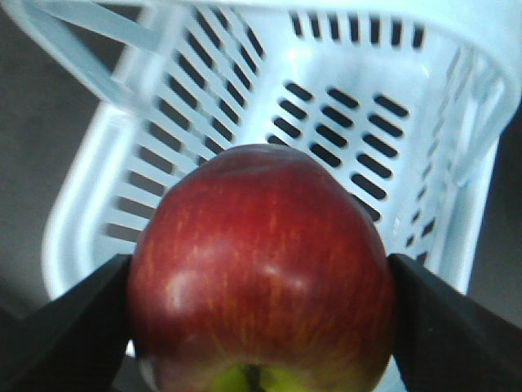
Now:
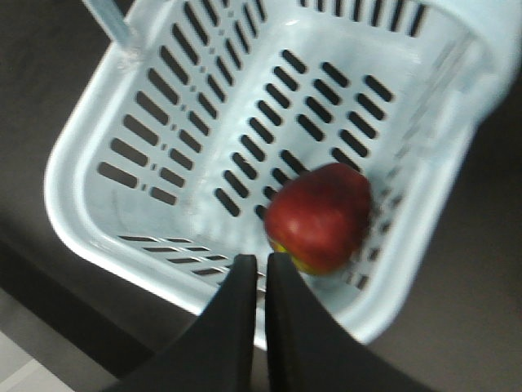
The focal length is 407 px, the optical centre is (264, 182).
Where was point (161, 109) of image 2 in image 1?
[166, 159]
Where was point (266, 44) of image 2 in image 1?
[268, 79]
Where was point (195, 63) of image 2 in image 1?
[196, 109]
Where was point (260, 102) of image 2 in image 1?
[270, 136]
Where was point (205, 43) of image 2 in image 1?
[204, 88]
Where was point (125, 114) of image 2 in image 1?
[127, 171]
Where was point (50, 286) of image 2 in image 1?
hidden
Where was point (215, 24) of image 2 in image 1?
[212, 68]
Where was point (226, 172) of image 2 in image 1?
hidden
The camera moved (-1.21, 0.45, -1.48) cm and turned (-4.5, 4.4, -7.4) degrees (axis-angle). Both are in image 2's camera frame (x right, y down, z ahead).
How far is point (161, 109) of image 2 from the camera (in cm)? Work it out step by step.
Same point in image 1: (166, 159)
Lens distortion: small
With the camera's turn undone = (166, 159) rotated by (4.5, -4.4, 7.4) degrees = (137, 111)
Shift in x = 137 - 161 = -24 px
Pixels from centre = 137 - 264 = -127 px
Depth = (focal length * move right - pixels from centre * move ahead) / shift = (407 * (-1.21) - (-127) * (-1.48)) / (-24) = (-492.47 - 187.96) / (-24) = -680.43 / (-24) = 28.4 cm
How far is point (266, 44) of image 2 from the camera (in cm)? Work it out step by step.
Same point in image 1: (268, 79)
Lens distortion: small
With the camera's turn undone = (268, 79) rotated by (4.5, -4.4, 7.4) degrees = (252, 44)
Shift in x = 252 - 266 = -14 px
Pixels from centre = 252 - 264 = -12 px
Depth = (focal length * move right - pixels from centre * move ahead) / shift = (407 * (-1.21) - (-12) * (-1.48)) / (-14) = (-492.47 - 17.76) / (-14) = -510.23 / (-14) = 36.4 cm
